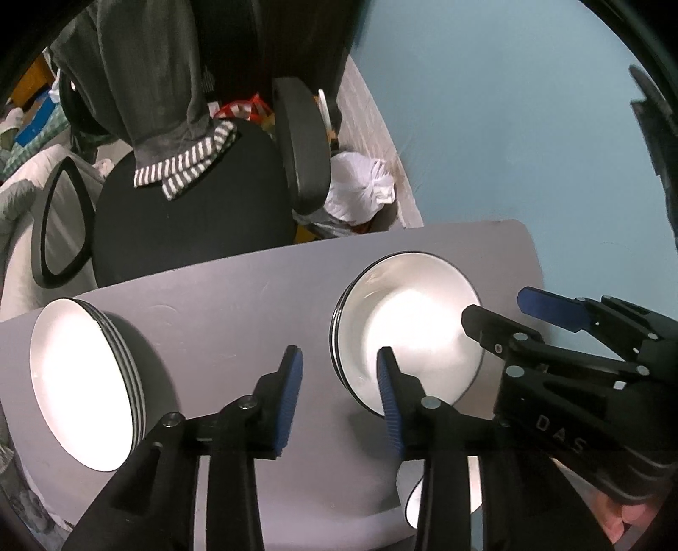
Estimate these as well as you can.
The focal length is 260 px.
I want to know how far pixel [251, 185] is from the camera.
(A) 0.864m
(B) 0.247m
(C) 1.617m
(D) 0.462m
(D)
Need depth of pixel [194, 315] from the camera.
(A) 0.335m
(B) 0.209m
(B)
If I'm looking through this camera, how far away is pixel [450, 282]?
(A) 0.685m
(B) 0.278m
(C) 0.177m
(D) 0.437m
(C)
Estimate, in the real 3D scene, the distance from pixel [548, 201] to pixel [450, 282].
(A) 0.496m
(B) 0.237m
(B)
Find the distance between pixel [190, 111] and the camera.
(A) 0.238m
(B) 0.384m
(B)
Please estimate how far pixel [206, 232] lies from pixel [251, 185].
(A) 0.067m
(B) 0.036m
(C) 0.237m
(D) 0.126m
(D)
